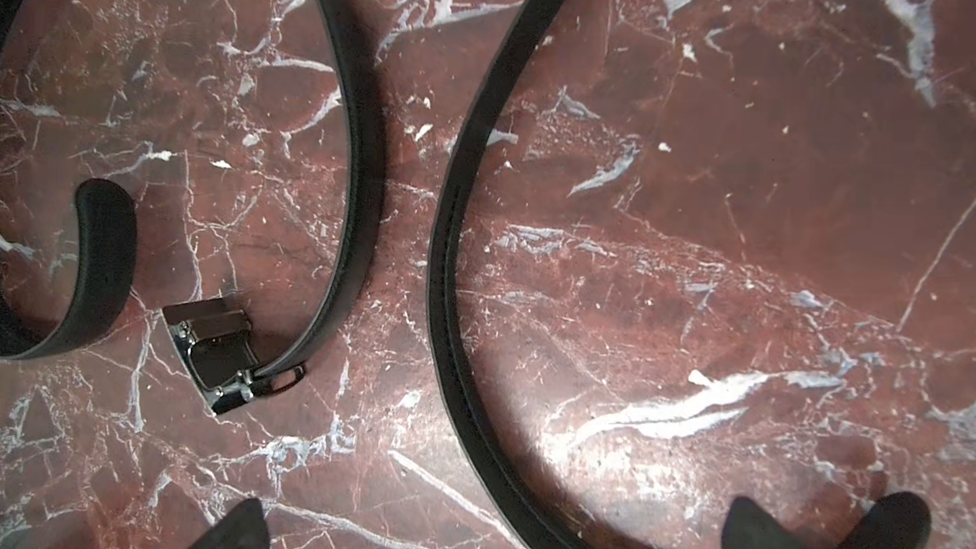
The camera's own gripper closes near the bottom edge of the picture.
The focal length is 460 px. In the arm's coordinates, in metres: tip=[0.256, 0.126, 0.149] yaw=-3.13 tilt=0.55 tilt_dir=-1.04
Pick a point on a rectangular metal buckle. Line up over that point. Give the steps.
Rectangular metal buckle: pixel (218, 347)
Where the gripper would land: (576, 373)
Gap right in the picture ≈ -0.210 m
Gap up in the picture ≈ 0.003 m
Picture right, in the arm's axes = (cos(yaw), sin(yaw)) = (cos(-3.13), sin(-3.13)) = (-1.000, -0.012)
Picture up, in the arm's axes = (-sin(yaw), cos(yaw)) = (0.012, -1.000)
Move = gap right × picture right + gap up × picture up = -0.210 × (-1.000, -0.012) + 0.003 × (0.012, -1.000) = (0.210, 0.000) m
Target = tip + move = (0.256, 0.126) + (0.210, 0.000) = (0.466, 0.126) m
Length of the move = √(0.210² + 0.000²) = 0.210 m
Already lined up (within 0.02 m)? 0.210 ≥ 0.02, so no
